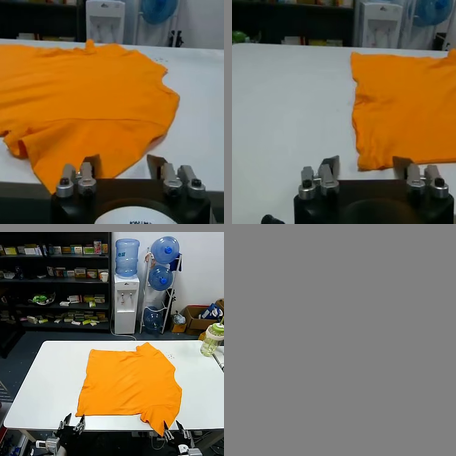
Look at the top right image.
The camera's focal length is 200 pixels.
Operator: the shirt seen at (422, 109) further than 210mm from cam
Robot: Yes.
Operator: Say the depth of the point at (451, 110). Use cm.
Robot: 33.3cm.
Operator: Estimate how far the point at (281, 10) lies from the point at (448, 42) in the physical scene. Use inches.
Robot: 64.8in.
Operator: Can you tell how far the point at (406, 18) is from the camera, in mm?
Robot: 1852mm.
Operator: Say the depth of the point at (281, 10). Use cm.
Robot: 180.3cm.
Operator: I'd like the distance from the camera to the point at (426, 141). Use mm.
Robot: 266mm.
